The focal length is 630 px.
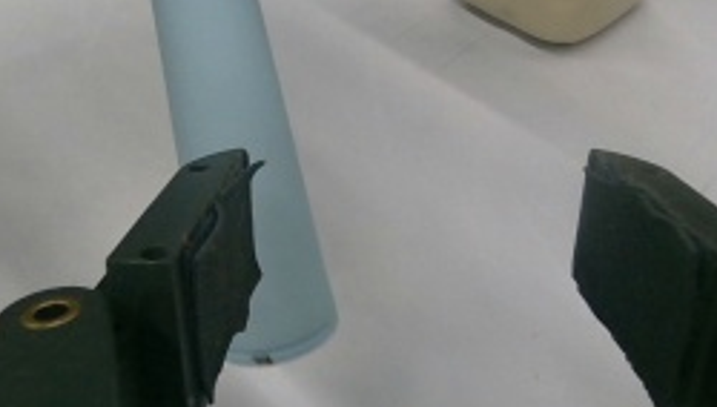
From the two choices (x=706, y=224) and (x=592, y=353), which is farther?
(x=592, y=353)

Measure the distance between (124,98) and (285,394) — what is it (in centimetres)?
16.1

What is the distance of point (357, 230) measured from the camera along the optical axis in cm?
22.7

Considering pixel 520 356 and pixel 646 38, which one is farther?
pixel 646 38

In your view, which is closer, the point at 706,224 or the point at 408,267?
the point at 706,224

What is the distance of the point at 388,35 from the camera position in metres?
0.300

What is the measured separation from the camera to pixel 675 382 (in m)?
0.078

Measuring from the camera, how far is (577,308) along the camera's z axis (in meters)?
0.203

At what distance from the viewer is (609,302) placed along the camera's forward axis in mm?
94

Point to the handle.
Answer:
[216, 81]

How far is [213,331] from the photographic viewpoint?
81mm

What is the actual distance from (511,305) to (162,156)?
0.493ft

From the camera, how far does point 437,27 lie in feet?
0.993

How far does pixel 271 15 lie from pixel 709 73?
209 millimetres

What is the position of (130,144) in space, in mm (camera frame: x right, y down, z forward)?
(-96, -25, 262)

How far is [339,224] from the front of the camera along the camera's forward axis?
0.752 ft

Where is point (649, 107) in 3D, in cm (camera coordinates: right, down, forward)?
(12.3, -4.1, 25.9)

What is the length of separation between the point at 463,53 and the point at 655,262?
0.222 m
